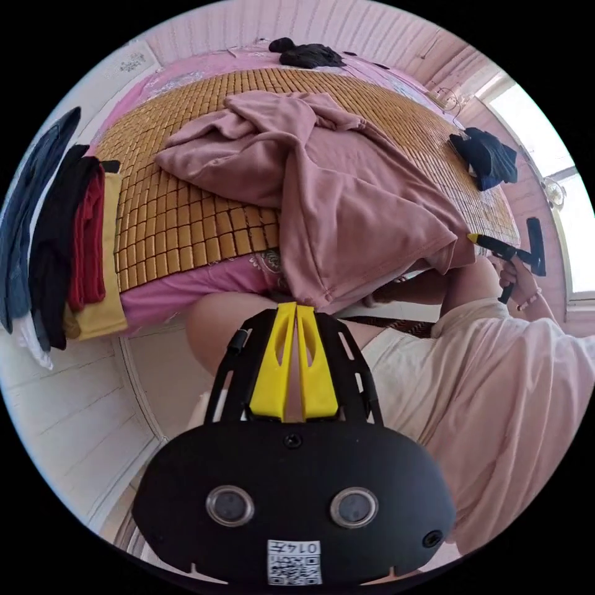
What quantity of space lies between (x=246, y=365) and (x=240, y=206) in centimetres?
28.1

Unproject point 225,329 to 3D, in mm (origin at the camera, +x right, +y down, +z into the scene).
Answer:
(-103, 37, 229)

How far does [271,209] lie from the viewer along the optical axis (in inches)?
10.68

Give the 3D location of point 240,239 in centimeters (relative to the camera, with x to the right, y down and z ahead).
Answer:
(-9.5, -10.2, 26.2)

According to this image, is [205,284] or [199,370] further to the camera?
[199,370]

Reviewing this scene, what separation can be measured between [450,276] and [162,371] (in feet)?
4.245

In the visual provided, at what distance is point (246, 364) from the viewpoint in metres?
0.076

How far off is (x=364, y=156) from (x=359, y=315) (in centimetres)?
68.8

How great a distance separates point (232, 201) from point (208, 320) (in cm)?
20.3

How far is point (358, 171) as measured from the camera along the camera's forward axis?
0.973 ft

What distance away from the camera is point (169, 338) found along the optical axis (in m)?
0.706

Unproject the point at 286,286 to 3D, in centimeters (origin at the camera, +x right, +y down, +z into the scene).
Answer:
(-2.3, -3.0, 30.4)

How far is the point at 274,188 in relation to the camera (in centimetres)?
24.2

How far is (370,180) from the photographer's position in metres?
0.301

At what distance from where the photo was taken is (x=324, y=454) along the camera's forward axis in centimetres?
4.2

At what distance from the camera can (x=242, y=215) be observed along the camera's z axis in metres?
0.263

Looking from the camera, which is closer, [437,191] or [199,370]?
[437,191]

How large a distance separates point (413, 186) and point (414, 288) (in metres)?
0.433

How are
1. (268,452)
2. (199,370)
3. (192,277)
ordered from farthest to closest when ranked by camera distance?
(199,370) → (192,277) → (268,452)

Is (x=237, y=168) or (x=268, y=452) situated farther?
(x=237, y=168)

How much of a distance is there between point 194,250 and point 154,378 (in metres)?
0.869

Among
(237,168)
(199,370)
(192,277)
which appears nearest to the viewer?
(237,168)

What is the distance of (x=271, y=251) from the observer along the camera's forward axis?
10.90 inches
